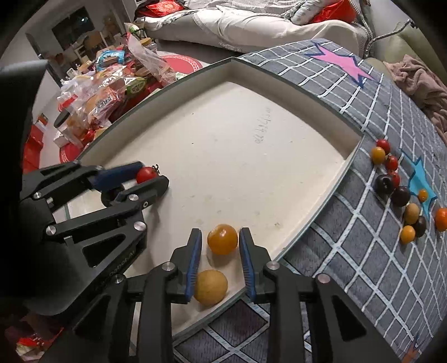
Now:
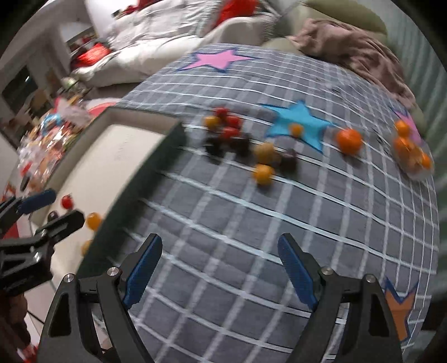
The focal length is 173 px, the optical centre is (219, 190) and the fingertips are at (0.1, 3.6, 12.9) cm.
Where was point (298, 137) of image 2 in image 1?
[422, 202]
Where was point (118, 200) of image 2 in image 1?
[308, 226]
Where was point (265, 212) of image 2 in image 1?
[399, 268]
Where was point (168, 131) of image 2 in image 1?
[353, 149]
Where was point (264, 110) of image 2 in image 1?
[406, 160]
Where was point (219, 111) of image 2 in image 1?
[383, 144]
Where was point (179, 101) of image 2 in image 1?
[332, 100]
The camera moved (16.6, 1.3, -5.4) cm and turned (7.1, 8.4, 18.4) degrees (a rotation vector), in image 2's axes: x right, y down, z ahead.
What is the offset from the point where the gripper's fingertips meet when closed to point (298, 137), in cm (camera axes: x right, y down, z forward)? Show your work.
Same point in image 1: (422, 202)
Lens distortion: too large to triangulate
Depth by eye: about 21.2 cm
Right of the camera: about 11.0 cm
Down from the camera: about -7.4 cm
From the fingertips = (right, down, depth) - fingertips = (11.0, -7.4, 21.2) - (0.1, 3.6, 12.9) = (10.9, -11.0, 8.3) cm
Between the fingers? no
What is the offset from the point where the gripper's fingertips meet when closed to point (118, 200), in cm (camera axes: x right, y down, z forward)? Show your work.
Same point in image 1: (308, 226)
Lens distortion: too large to triangulate
Depth by eye: about 17.2 cm
Right of the camera: about -11.5 cm
Down from the camera: about 1.1 cm
From the fingertips = (right, down, depth) - fingertips = (-11.5, 1.1, 17.2) - (0.1, 3.6, 12.9) = (-11.6, -2.5, 4.3) cm
Between the fingers? no
